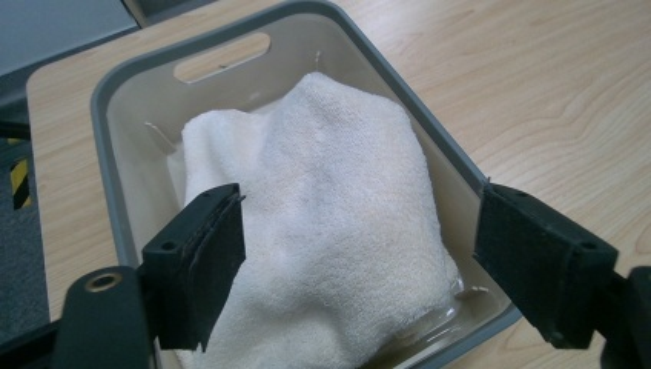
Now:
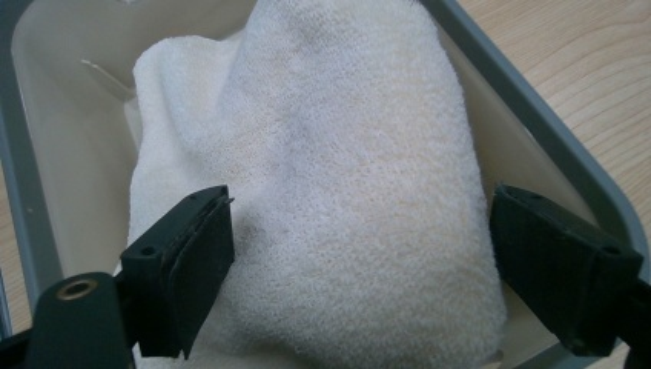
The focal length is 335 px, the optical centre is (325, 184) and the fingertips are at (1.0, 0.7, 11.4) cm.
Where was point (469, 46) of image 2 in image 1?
[431, 131]
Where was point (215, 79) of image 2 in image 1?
[252, 142]
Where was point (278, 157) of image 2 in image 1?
[307, 195]
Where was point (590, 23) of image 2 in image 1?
[522, 116]
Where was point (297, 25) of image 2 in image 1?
[321, 112]
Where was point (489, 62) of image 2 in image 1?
[443, 141]
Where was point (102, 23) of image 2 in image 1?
[166, 97]
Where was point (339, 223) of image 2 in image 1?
[353, 227]
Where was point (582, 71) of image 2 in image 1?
[518, 149]
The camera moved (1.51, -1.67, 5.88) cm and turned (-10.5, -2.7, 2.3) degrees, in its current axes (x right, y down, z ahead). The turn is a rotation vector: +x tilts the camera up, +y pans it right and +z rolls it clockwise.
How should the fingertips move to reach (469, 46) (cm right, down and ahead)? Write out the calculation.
Match in image 1: (431, 131)
Lens distortion: small
With the camera's turn undone = (431, 131) rotated by (10.5, 2.7, -2.3) degrees = (451, 59)
Shift in x = 451 - 469 = -18 px
Pixels from centre = 451 - 325 = 126 px
Depth = (focal length × move right - pixels from centre × move ahead) / shift = (335 × 1.51 - 126 × 5.88) / (-18) = (505.85 - 740.88) / (-18) = -235.03 / (-18) = 13.1 cm
Right of the camera = (x - centre x) × depth / focal length = (469 - 325) × 13.1 / 335 = 5.6 cm
Down from the camera = (y - centre y) × depth / focal length = (46 - 184) × 13.1 / 335 = -5.4 cm
Offset = (right, down, depth) - fingertips = (5.6, -5.4, 13.1) - (1.0, 0.7, 11.4) = (4.6, -6.1, 1.7) cm
Would the fingertips close on that exact spot? no
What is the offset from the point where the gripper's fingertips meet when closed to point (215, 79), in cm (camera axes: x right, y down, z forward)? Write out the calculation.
Match in image 1: (252, 142)
Lens distortion: small
With the camera's turn undone = (252, 142) rotated by (10.5, 2.7, -2.3) degrees = (263, 81)
Shift in x = 263 - 215 = 48 px
Pixels from centre = 263 - 325 = -62 px
Depth = (focal length × move right - pixels from centre × move ahead) / shift = (335 × 1.51 - (-62) × 5.88) / 48 = (505.85 - (-364.56)) / 48 = 870.41 / 48 = 18.1 cm
Right of the camera = (x - centre x) × depth / focal length = (215 - 325) × 18.1 / 335 = -5.9 cm
Down from the camera = (y - centre y) × depth / focal length = (79 - 184) × 18.1 / 335 = -5.7 cm
Offset = (right, down, depth) - fingertips = (-5.9, -5.7, 18.1) - (1.0, 0.7, 11.4) = (-6.9, -6.4, 6.7) cm
Would the fingertips close on that exact spot? no
